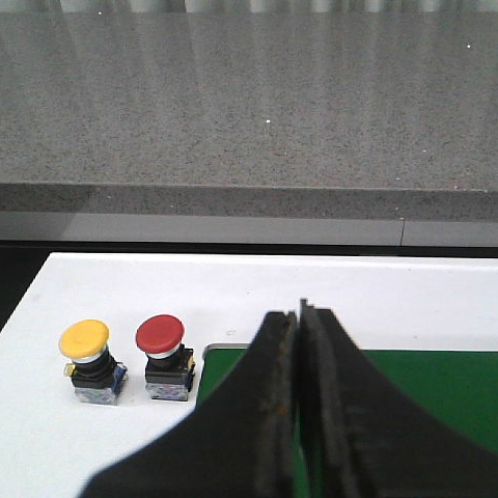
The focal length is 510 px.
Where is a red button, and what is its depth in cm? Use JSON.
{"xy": [160, 334], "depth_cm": 41.6}
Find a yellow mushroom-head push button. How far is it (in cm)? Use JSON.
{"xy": [98, 376], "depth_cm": 43.0}
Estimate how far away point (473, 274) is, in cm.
56.6
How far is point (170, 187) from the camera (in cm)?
54.5
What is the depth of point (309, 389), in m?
0.102
